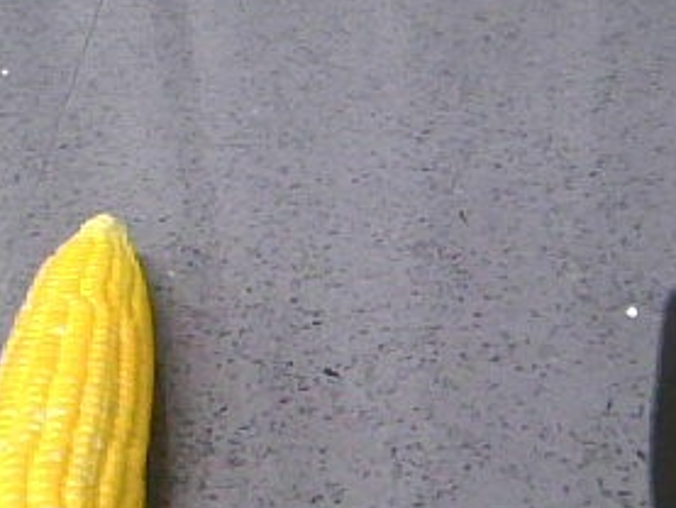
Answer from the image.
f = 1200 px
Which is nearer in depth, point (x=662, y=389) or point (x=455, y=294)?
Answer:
point (x=662, y=389)
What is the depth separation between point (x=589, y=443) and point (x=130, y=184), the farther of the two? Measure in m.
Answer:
0.119 meters
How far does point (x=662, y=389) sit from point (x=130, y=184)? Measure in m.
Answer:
0.397 meters
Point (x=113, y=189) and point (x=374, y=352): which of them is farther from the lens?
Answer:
point (x=113, y=189)
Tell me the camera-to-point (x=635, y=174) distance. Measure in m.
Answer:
0.486 meters
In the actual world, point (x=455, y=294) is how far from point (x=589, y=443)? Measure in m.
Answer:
0.078 meters
